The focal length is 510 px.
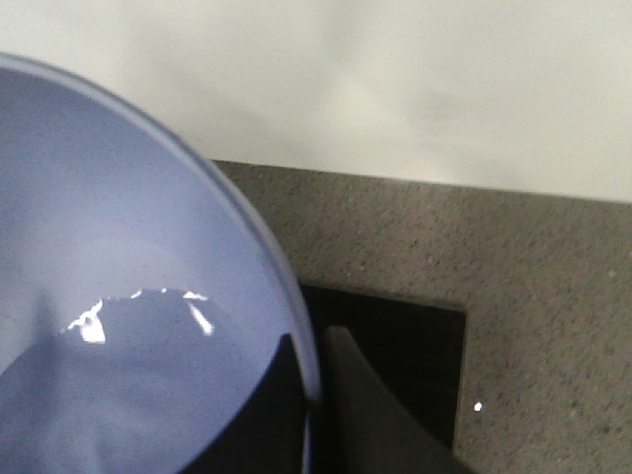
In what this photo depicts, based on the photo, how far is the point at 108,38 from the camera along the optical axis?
360mm

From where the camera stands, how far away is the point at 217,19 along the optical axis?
12.73 inches

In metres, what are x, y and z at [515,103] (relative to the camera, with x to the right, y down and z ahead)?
(0.129, -0.086, 0.335)

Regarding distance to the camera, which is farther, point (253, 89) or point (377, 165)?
point (377, 165)

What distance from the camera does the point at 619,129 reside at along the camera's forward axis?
1.106 ft

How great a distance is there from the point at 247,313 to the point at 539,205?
1.079 ft

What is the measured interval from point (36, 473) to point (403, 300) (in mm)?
275

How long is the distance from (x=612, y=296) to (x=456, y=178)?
14.2cm

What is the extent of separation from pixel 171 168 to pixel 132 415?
0.231 feet

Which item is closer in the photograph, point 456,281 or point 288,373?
point 288,373

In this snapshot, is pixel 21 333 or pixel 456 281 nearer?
pixel 21 333

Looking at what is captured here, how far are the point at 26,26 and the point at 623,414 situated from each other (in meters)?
0.474

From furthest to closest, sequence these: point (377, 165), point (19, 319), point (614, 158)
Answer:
point (377, 165)
point (614, 158)
point (19, 319)

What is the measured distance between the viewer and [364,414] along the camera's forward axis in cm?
8.0

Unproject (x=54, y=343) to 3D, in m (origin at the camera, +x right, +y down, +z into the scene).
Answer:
(-0.076, 0.031, 0.152)

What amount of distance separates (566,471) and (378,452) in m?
0.309

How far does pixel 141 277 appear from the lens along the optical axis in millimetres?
147

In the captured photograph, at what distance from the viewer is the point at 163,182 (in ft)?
0.434

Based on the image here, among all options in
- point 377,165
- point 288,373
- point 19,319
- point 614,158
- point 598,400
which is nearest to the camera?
point 288,373

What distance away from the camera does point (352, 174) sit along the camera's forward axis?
44.1 cm

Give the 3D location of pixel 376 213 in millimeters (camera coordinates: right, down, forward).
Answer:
(49, -19, 421)

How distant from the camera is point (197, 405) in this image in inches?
5.64

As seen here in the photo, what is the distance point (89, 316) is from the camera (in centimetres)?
15.1
